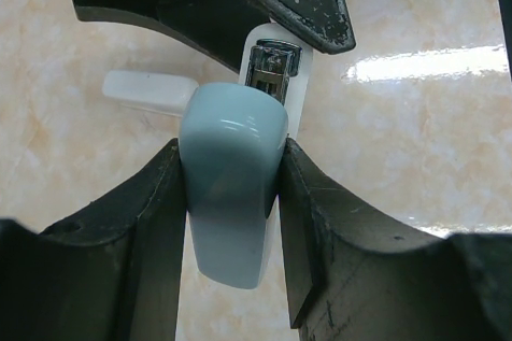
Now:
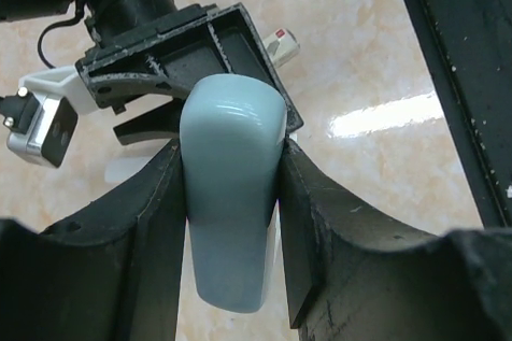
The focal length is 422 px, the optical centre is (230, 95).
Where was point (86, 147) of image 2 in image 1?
[86, 53]
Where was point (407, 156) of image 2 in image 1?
[455, 115]
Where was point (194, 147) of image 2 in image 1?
moved
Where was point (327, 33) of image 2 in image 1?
out of view
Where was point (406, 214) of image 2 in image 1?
[442, 180]
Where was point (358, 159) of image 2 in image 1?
[397, 110]
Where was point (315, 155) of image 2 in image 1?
[347, 98]
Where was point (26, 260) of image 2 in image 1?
on the gripper
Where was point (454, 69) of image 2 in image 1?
out of view
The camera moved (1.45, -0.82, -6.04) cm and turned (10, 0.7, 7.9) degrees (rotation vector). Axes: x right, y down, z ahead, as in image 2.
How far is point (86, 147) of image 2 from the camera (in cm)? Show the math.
In image 1: (86, 53)
Lens distortion: small
Without the rotation = (86, 53) rotated by (-10, -0.7, -7.9) degrees = (81, 147)
Disparity in x = 81 - 86 = -5 px, too small to triangulate
Estimated depth ≈ 51.8 cm
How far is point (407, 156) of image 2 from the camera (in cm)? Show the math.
In image 1: (455, 115)
Lens distortion: small
Without the rotation = (455, 115) rotated by (-10, -0.7, -7.9) degrees = (458, 158)
Disparity in x = 458 - 407 = 51 px
Pixels from centre = 458 - 230 = 228 px
Depth = (focal length · move right - pixels from centre · move ahead) / disparity = (422 · 1.45 - 228 · (-6.04)) / 51 = (611.9 - (-1377.12)) / 51 = 1989.02 / 51 = 39.0 cm
